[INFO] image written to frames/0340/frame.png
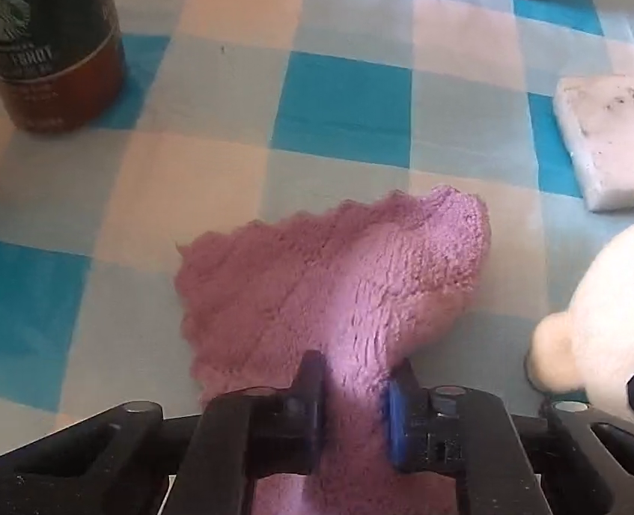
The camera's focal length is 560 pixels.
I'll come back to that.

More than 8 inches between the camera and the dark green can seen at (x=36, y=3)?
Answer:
No
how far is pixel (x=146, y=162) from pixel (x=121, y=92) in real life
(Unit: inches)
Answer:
1.6
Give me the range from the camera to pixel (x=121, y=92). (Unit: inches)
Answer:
8.9
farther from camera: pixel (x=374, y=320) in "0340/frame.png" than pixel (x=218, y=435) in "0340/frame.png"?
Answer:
Yes
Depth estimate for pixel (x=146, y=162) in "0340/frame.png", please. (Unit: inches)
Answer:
8.3
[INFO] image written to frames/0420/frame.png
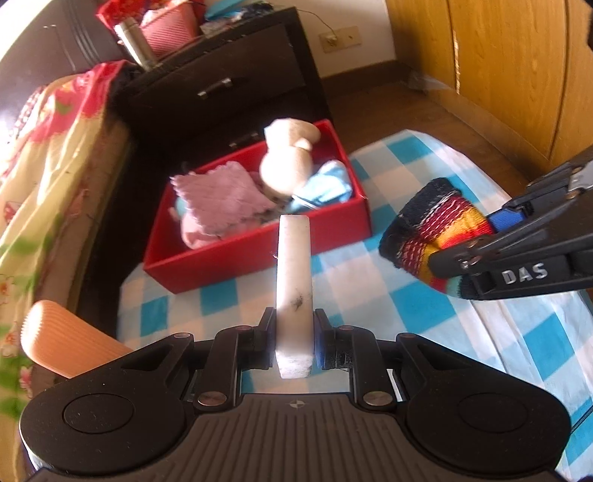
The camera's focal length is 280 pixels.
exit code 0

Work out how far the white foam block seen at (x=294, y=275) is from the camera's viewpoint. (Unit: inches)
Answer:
6.2
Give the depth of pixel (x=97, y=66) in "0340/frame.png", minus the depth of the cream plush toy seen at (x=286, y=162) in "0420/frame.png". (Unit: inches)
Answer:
-5.6
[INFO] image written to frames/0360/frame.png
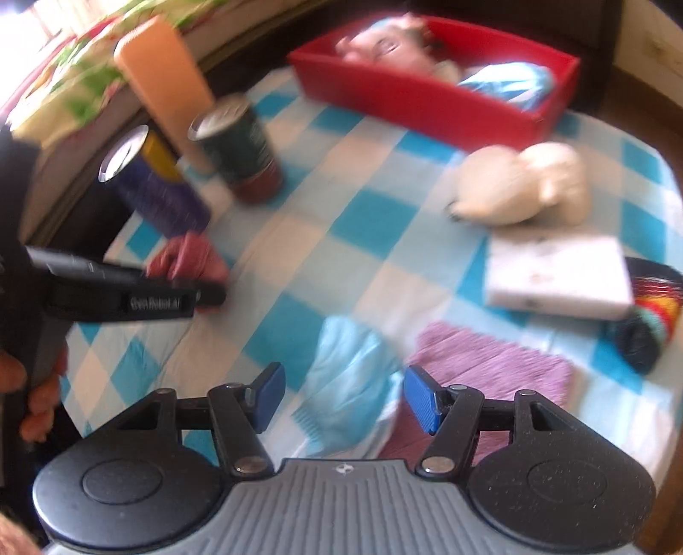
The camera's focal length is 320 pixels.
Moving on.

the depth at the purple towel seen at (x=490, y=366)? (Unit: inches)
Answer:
7.2
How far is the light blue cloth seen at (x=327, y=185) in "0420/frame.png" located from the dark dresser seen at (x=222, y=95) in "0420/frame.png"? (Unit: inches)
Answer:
21.7
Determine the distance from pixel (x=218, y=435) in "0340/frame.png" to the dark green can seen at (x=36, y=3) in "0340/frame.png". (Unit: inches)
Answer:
5.8
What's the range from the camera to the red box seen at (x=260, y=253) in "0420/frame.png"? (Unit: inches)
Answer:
13.0
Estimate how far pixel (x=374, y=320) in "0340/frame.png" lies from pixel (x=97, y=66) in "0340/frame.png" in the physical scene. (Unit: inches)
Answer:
5.6
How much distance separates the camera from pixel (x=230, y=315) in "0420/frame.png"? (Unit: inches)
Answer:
13.1
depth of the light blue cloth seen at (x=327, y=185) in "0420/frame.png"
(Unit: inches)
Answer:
12.4
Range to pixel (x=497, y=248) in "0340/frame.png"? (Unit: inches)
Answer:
8.2
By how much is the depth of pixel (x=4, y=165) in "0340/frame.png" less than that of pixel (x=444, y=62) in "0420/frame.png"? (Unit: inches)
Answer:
20.6
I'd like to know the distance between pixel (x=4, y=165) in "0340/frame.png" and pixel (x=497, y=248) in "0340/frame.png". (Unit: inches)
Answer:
8.0
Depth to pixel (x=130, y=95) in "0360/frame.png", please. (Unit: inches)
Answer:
11.6
